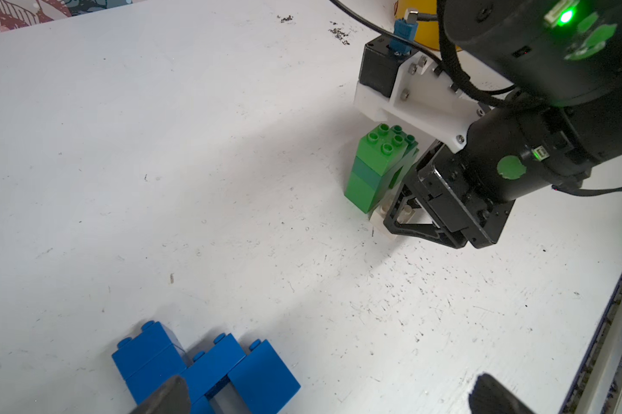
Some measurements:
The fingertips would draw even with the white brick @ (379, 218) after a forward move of 19.6 centimetres.
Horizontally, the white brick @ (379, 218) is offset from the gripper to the right.
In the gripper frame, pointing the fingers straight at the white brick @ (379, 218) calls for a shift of 5.1 centimetres right and 3.8 centimetres down.
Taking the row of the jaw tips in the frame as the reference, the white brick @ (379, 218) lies above it.
